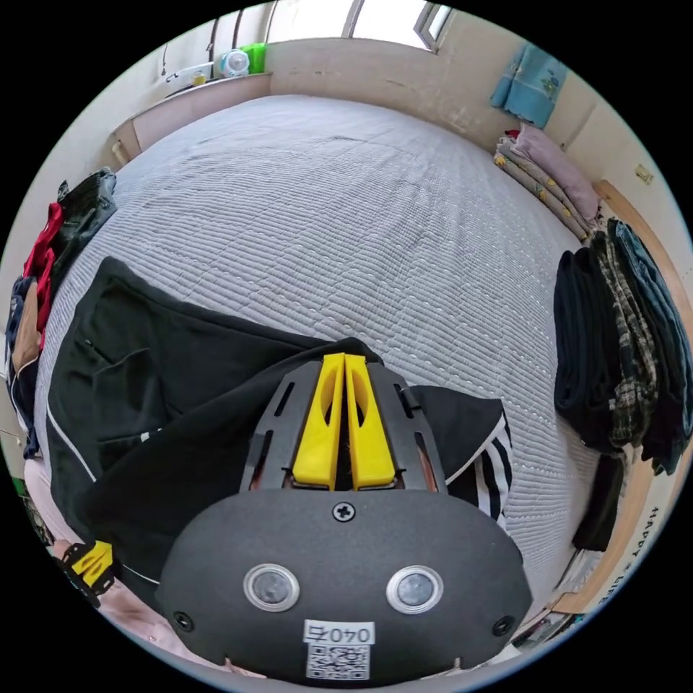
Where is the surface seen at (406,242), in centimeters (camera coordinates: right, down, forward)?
(8.2, -15.2, 24.6)

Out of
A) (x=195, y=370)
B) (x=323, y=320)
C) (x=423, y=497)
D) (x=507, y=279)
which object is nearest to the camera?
(x=423, y=497)

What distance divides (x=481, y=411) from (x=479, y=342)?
0.113 m

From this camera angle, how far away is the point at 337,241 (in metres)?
0.226

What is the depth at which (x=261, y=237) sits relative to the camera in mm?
212

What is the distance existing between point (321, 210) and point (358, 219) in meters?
0.054

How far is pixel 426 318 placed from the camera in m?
0.212

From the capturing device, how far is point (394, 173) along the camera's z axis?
311 millimetres

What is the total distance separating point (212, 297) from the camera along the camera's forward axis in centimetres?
18.1

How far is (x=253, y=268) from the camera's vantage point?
198mm

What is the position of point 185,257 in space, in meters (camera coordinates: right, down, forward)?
(-0.202, -0.122, 0.190)

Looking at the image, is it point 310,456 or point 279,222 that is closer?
point 310,456

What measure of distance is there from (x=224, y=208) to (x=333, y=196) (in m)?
0.167

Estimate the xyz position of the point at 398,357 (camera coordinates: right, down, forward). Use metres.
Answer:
(0.051, 0.003, 0.194)

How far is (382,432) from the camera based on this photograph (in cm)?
7.3

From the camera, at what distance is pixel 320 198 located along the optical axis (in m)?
0.250

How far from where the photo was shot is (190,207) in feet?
0.714

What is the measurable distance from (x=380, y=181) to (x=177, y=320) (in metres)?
0.387

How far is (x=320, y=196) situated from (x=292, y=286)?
0.178 metres

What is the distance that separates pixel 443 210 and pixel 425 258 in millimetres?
158

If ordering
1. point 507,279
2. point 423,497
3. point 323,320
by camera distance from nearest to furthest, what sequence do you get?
point 423,497 → point 323,320 → point 507,279

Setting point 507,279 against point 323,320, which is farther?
point 507,279

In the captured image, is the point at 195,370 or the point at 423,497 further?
the point at 195,370
